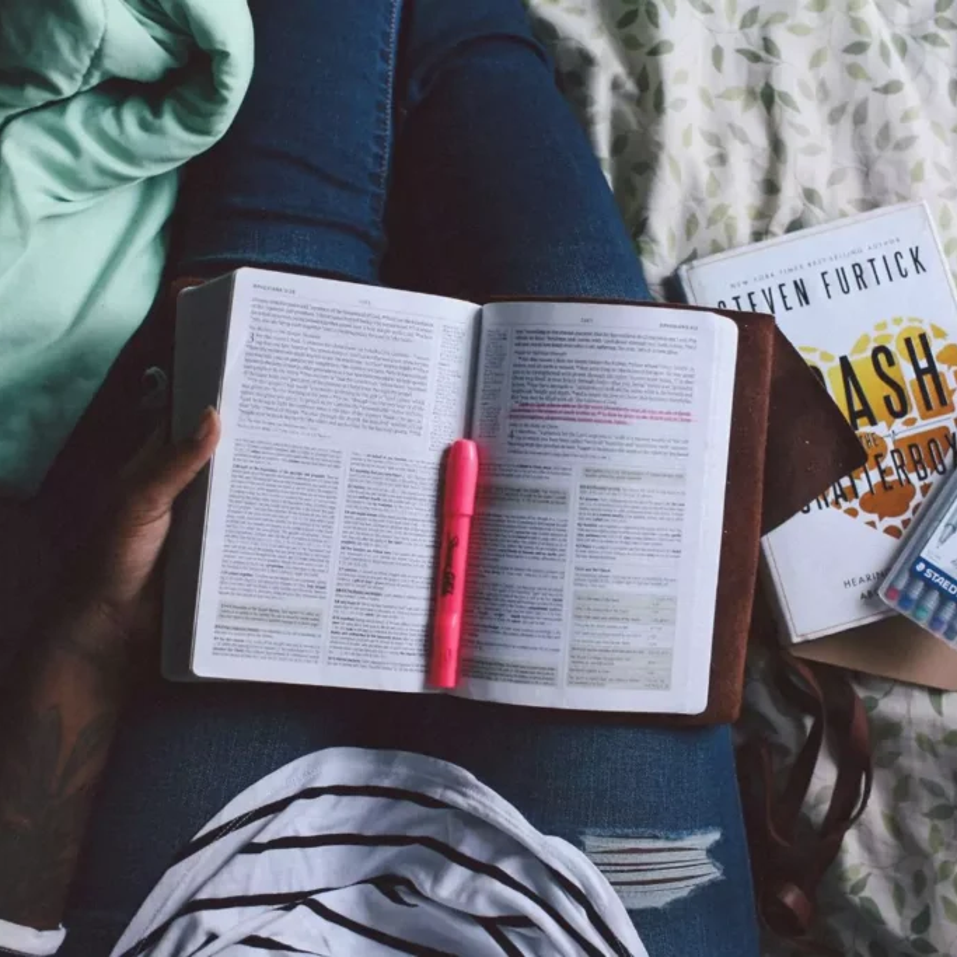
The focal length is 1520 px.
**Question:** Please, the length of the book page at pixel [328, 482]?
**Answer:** 18.9 centimeters

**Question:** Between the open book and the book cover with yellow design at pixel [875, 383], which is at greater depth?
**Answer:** The book cover with yellow design

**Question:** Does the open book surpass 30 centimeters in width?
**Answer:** No

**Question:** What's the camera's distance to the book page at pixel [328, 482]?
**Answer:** 72.3 centimeters

